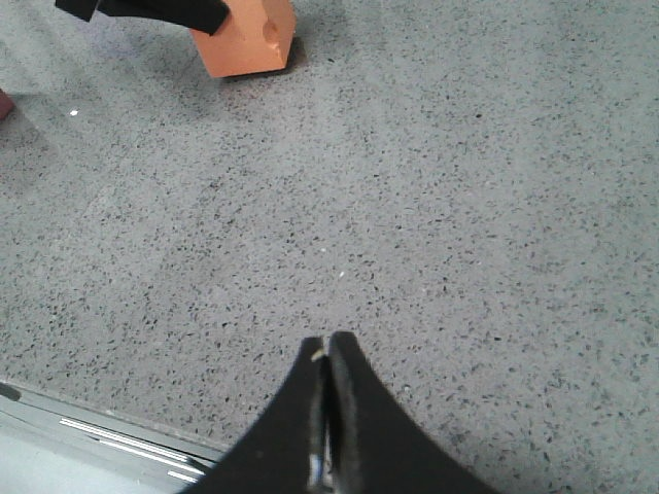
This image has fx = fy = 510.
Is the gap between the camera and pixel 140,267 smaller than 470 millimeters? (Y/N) Y.
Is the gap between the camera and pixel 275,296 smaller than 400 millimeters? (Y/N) Y.
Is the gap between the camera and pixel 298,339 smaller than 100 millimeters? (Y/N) N.
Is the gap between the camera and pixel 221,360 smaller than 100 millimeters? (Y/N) N.
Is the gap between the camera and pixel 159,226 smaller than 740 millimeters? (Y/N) Y.
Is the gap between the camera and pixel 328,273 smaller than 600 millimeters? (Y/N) Y.
